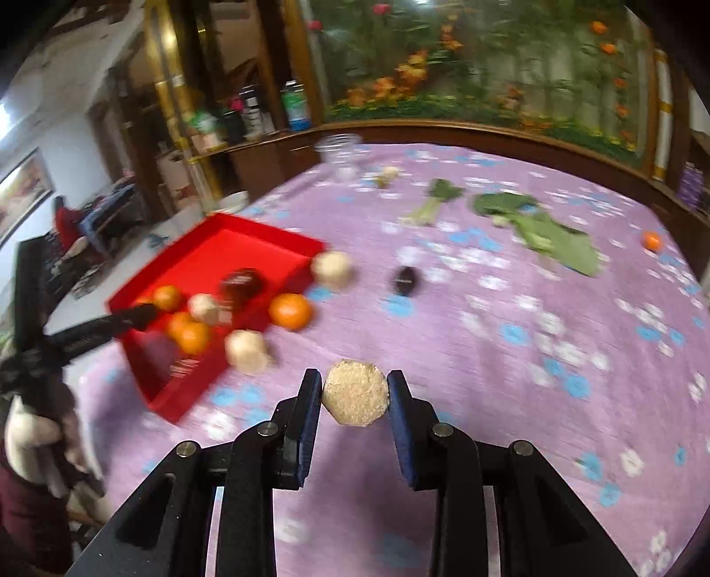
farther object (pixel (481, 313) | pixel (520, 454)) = Pixel (481, 313).
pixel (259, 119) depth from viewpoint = 144.7 cm.
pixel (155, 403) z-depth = 17.2 cm.
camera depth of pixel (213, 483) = 6.3 cm.
